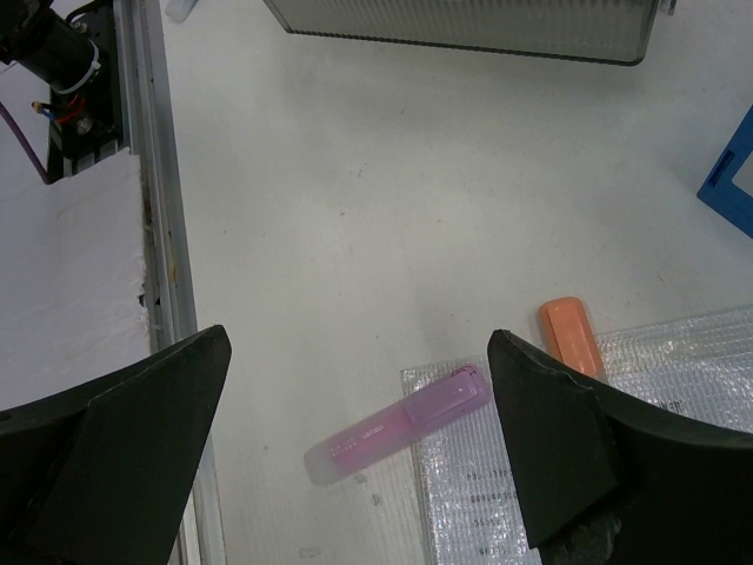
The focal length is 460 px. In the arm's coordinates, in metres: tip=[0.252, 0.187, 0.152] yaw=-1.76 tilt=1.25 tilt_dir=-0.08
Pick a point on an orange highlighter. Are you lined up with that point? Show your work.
Orange highlighter: at (570, 333)
Spot straight below the gripper: (431, 389)
Error right in the picture ≈ 0.075 m
Error up in the picture ≈ 0.025 m
Picture right, in the arm's axes = (cos(yaw), sin(yaw)) = (cos(-1.76), sin(-1.76)) = (-0.188, -0.982)
Picture up, in the arm's axes = (-sin(yaw), cos(yaw)) = (0.982, -0.188)
Move = error right × picture right + error up × picture up = 0.075 × (-0.188, -0.982) + 0.025 × (0.982, -0.188) = (0.010, -0.078) m
Target = tip + move = (0.252, 0.187) + (0.010, -0.078) = (0.262, 0.109) m
Length of the move = √(0.010² + (-0.078)²) = 0.079 m
Lined up (within 0.02 m)? 0.079 ≥ 0.02, so no
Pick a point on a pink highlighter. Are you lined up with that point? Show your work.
Pink highlighter: at (400, 426)
Spot straight below the gripper: (431, 389)
Error right in the picture ≈ -0.019 m
Error up in the picture ≈ -0.019 m
Picture right, in the arm's axes = (cos(yaw), sin(yaw)) = (cos(-1.76), sin(-1.76)) = (-0.188, -0.982)
Picture up, in the arm's axes = (-sin(yaw), cos(yaw)) = (0.982, -0.188)
Move = error right × picture right + error up × picture up = -0.019 × (-0.188, -0.982) + (-0.019) × (0.982, -0.188) = (-0.015, 0.022) m
Target = tip + move = (0.252, 0.187) + (-0.015, 0.022) = (0.237, 0.209) m
Length of the move = √((-0.015)² + 0.022²) = 0.027 m
Lined up (within 0.02 m)? 0.027 ≥ 0.02, so no
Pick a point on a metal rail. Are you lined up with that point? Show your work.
Metal rail: at (159, 236)
Spot straight below the gripper: (431, 389)
Error right in the picture ≈ -0.240 m
Error up in the picture ≈ 0.143 m
Picture right, in the arm's axes = (cos(yaw), sin(yaw)) = (cos(-1.76), sin(-1.76)) = (-0.188, -0.982)
Picture up, in the arm's axes = (-sin(yaw), cos(yaw)) = (0.982, -0.188)
Move = error right × picture right + error up × picture up = -0.240 × (-0.188, -0.982) + 0.143 × (0.982, -0.188) = (0.186, 0.209) m
Target = tip + move = (0.252, 0.187) + (0.186, 0.209) = (0.438, 0.396) m
Length of the move = √(0.186² + 0.209²) = 0.280 m
Lined up (within 0.02 m)? 0.280 ≥ 0.02, so no
